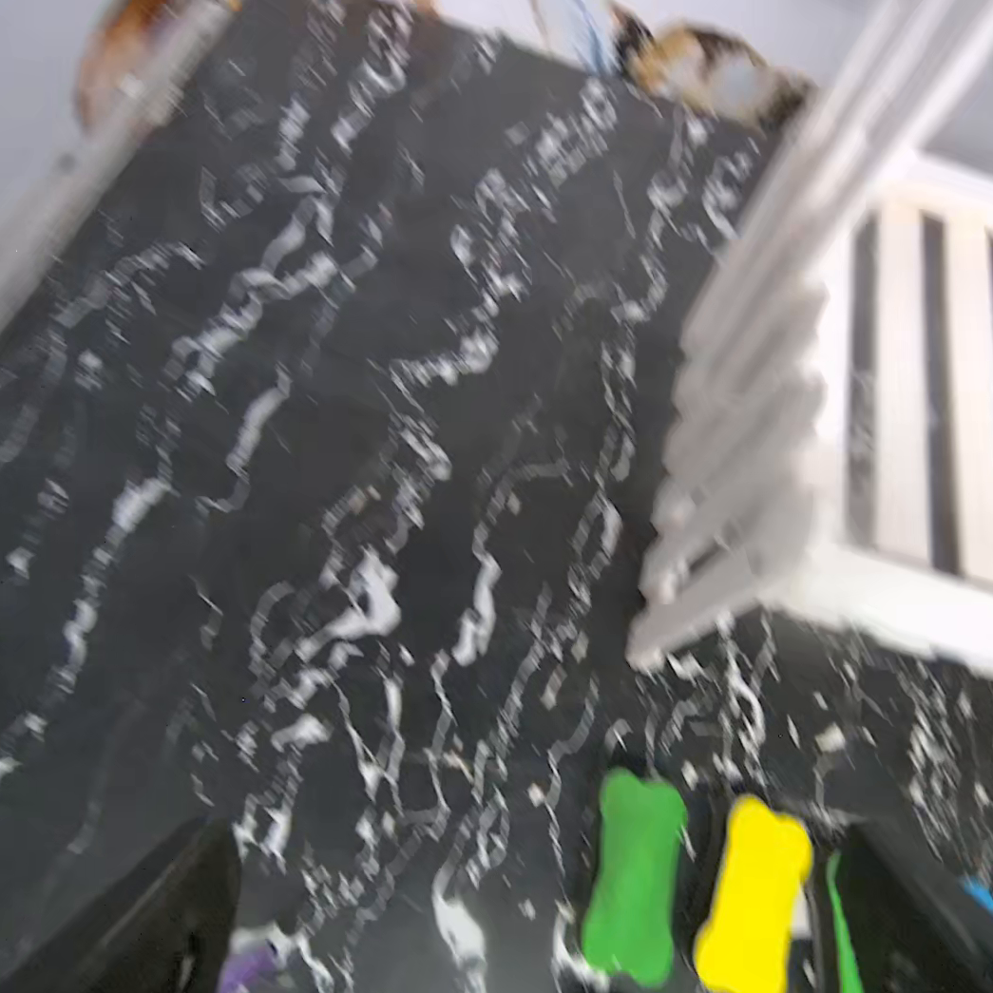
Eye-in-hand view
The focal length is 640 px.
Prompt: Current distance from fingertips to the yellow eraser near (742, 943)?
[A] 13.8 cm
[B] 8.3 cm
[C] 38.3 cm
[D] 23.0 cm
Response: D

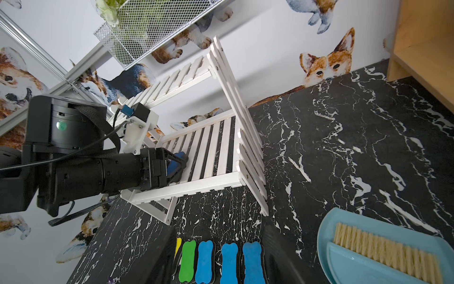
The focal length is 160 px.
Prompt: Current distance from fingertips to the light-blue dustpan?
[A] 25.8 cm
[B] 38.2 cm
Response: A

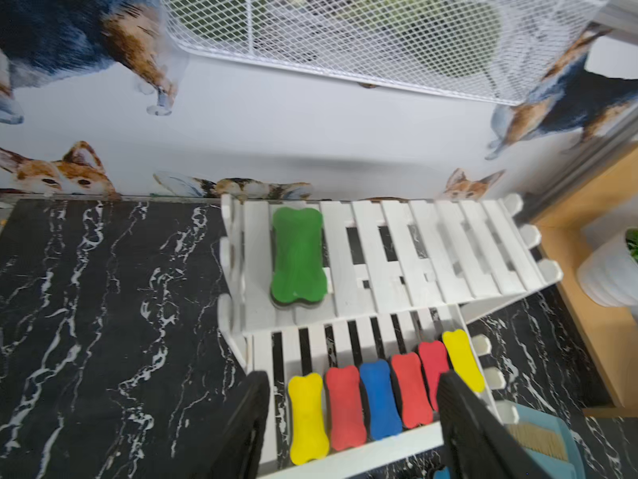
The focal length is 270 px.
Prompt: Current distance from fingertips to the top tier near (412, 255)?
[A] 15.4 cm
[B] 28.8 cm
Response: A

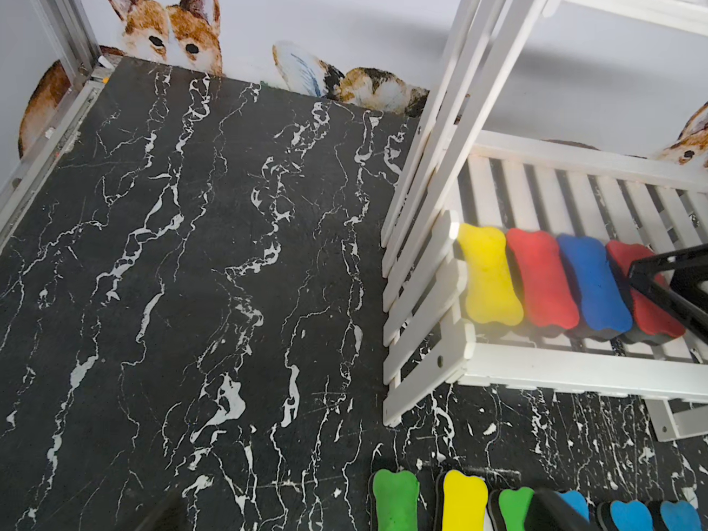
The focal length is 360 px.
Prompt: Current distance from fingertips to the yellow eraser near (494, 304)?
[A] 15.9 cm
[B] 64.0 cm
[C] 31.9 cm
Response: A

